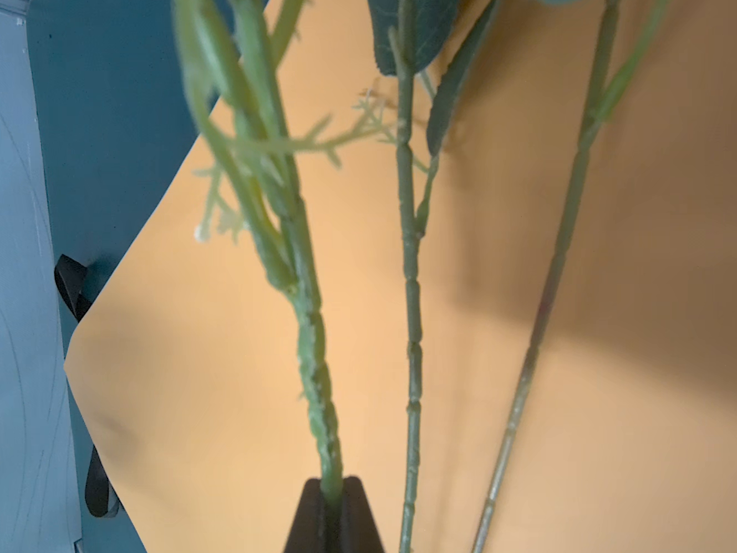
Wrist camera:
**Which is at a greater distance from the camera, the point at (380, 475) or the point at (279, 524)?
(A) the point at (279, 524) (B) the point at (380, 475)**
A

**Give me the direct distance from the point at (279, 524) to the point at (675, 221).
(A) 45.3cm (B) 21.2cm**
B

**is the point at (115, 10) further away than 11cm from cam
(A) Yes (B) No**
A

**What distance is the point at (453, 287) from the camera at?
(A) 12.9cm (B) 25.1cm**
A

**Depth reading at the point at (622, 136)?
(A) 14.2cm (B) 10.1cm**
B

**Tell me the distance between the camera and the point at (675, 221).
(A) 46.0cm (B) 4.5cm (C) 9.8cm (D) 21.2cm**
C

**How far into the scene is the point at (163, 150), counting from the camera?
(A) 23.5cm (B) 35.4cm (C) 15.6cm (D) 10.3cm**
A

